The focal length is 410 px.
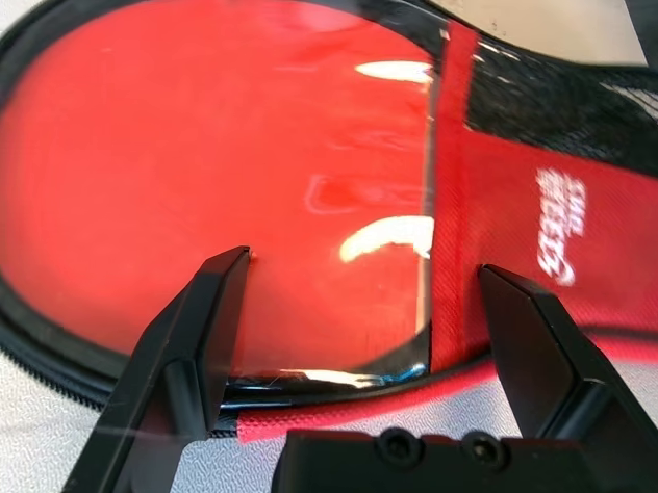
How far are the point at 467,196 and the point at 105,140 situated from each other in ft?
0.396

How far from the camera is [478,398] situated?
12.9 centimetres

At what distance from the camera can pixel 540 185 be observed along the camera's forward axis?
133 millimetres

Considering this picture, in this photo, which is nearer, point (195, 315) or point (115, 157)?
point (195, 315)

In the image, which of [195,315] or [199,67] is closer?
[195,315]

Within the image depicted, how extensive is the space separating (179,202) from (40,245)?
41 millimetres

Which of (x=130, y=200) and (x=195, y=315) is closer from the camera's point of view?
(x=195, y=315)

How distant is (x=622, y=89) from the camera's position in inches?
6.57

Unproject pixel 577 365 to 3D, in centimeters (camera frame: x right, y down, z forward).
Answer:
(4.8, 2.3, 7.9)

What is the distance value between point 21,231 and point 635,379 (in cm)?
19.9

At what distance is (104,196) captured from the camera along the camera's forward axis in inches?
5.11

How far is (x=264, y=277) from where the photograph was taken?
0.406 feet

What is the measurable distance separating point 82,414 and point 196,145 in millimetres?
90

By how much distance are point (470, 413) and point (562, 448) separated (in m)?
0.074

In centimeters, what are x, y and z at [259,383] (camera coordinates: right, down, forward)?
(-1.9, 3.8, 11.3)

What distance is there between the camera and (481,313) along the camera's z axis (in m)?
0.123

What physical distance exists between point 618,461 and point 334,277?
7.8 cm

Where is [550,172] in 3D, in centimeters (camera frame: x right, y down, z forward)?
(7.3, -2.5, 13.5)

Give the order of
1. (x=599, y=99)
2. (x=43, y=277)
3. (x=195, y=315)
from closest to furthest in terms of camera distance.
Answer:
(x=195, y=315)
(x=43, y=277)
(x=599, y=99)

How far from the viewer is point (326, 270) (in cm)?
12.5

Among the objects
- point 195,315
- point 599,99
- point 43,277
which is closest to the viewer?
point 195,315

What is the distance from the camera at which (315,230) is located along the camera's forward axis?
0.129m

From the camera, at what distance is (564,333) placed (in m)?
0.086
